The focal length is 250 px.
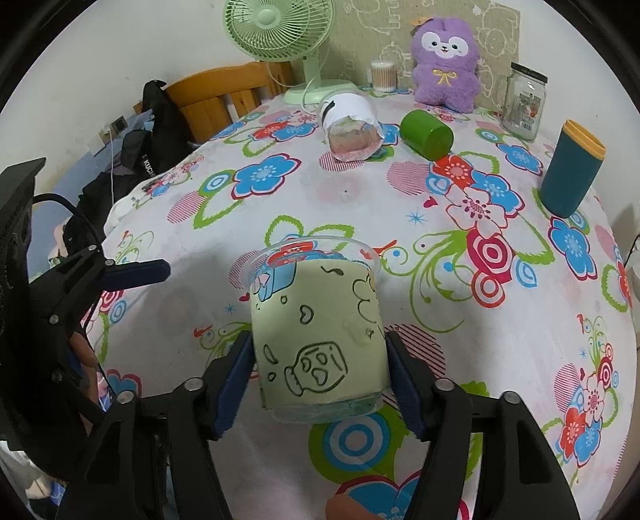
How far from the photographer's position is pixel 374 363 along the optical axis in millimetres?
87

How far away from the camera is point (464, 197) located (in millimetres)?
205

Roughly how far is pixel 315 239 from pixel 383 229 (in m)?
0.056

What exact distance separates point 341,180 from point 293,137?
0.480 feet

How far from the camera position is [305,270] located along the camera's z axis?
9.9 cm

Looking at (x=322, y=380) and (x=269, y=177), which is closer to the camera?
(x=322, y=380)

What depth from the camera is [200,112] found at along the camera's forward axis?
2.339 ft

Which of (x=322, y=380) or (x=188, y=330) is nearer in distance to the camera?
(x=322, y=380)

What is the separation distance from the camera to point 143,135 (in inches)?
24.63

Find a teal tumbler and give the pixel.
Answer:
[570,170]

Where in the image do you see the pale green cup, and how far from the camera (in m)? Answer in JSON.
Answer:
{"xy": [320, 340], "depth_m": 0.087}

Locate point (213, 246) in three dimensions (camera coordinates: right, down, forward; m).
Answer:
(-0.100, -0.026, 0.219)

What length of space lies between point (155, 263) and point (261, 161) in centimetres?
20.7

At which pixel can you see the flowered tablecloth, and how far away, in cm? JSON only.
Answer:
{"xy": [440, 224], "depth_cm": 19.0}

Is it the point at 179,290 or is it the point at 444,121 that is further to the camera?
the point at 444,121

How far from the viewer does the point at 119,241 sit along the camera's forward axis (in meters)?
0.267

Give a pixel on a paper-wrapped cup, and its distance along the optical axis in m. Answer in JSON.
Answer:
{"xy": [350, 128], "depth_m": 0.214}

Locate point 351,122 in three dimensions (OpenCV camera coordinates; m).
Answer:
(0.033, -0.148, 0.207)

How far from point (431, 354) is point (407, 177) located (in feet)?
0.590

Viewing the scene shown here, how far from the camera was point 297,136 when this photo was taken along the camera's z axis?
326 millimetres

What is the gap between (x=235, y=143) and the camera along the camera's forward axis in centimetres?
35.4
